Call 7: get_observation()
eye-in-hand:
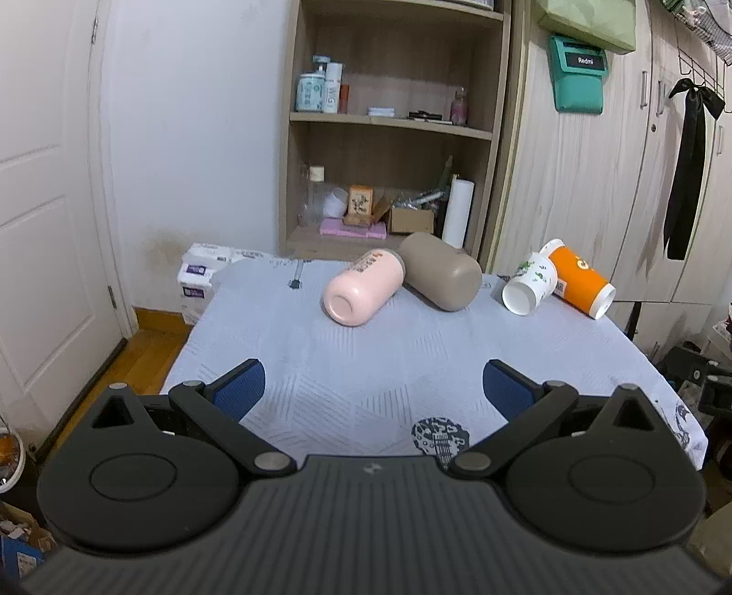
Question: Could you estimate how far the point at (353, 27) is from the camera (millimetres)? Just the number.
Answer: 794

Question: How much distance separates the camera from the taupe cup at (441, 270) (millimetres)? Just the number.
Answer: 412

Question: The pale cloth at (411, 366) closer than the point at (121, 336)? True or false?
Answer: True.

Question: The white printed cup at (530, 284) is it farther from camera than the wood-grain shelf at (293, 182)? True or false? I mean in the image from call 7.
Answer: False.

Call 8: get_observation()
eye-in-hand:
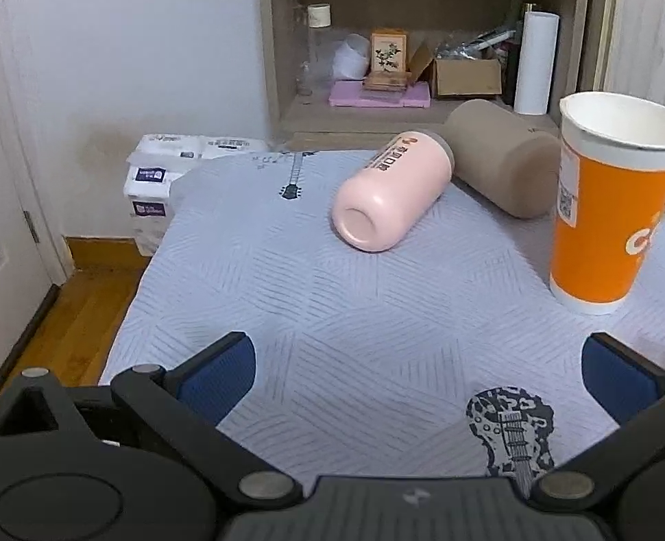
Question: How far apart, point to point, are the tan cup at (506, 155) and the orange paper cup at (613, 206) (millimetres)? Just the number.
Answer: 137

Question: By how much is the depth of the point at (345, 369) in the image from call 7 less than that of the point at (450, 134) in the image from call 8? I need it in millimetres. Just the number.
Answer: 110

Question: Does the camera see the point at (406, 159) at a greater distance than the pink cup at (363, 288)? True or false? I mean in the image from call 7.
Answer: True.

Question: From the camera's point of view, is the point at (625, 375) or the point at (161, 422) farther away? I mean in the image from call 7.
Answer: point at (625, 375)

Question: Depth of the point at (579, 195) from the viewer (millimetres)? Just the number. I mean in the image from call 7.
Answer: 683

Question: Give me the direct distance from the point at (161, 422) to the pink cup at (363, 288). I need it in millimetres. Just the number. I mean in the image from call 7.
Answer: 294

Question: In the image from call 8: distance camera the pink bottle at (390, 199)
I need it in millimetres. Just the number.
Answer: 359

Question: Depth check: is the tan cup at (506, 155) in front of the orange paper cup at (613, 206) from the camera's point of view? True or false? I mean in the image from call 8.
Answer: False.

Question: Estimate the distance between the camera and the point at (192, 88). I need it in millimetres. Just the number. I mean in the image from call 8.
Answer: 1150

